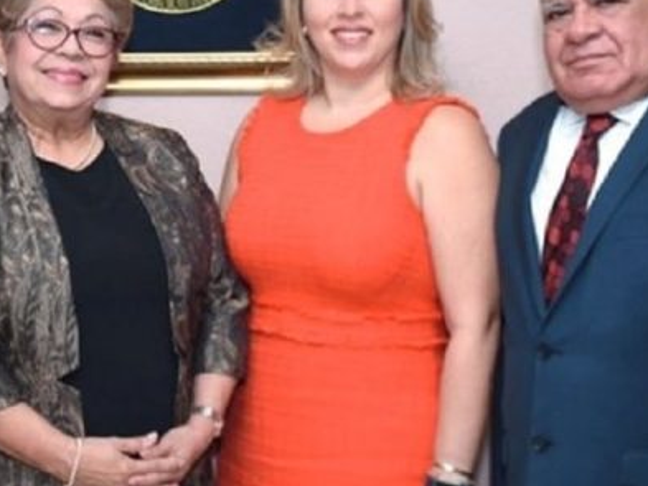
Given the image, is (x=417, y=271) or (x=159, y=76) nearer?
(x=417, y=271)

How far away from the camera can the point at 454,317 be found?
7.00 ft

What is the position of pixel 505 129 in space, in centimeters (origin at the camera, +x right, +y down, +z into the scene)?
(32, -20, 227)

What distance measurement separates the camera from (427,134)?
2155 mm

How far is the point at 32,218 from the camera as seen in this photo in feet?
6.52

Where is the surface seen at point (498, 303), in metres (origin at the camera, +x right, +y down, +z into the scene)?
(0.29, 0.10, 2.19)

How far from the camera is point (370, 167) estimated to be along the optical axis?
215cm

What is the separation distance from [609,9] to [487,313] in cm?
53

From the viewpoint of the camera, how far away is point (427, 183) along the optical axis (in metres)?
2.13

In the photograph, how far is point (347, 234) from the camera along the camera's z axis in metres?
2.12

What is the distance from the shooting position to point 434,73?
2.26m

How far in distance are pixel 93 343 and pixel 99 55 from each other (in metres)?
0.47

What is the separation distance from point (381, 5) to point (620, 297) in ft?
2.15

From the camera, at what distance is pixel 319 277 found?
2134 millimetres

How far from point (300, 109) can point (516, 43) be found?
0.65 meters

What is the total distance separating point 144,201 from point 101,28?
0.97 feet

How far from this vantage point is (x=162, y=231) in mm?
2099

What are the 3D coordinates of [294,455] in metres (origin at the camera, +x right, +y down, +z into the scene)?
(-0.05, 0.36, 2.16)

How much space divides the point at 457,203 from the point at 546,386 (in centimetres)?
34
